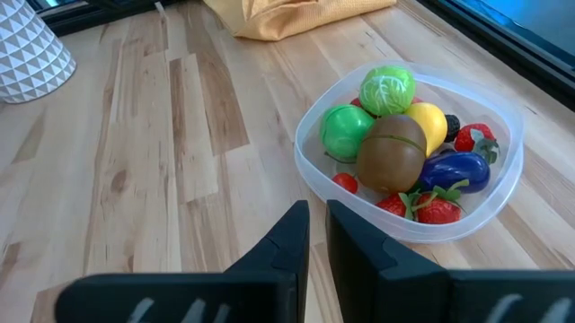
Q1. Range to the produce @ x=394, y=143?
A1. Depth: 8.5 in.

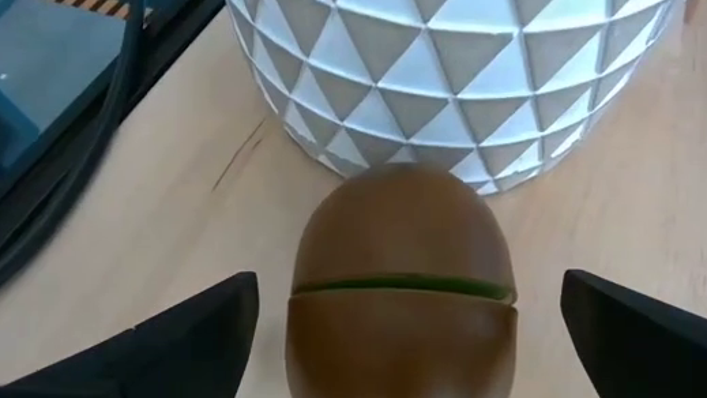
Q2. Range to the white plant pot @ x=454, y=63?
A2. Depth: 3.5 in.

